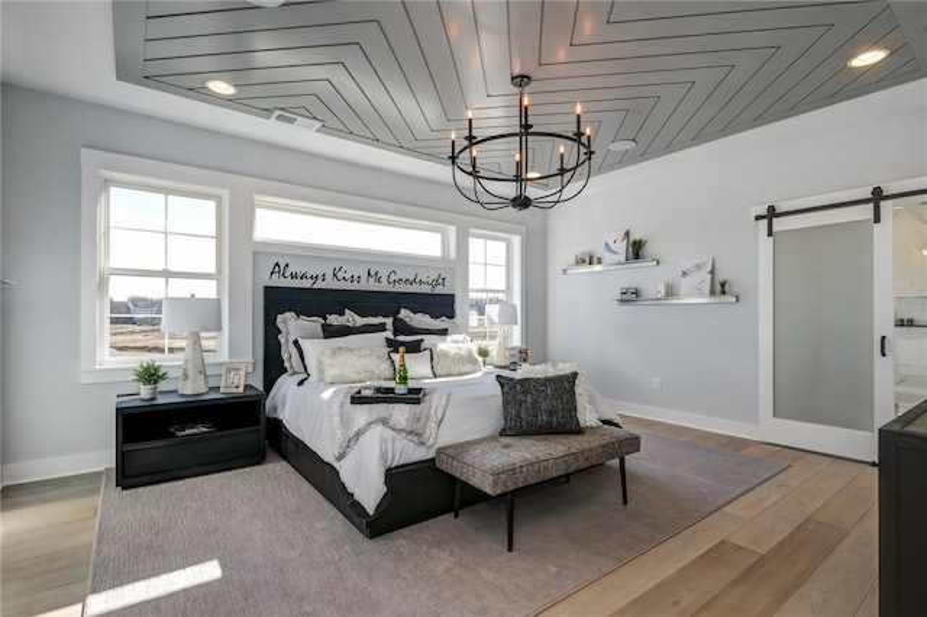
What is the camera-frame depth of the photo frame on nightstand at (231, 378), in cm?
357.4
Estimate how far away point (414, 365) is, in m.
3.81
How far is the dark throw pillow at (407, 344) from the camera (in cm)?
397.3
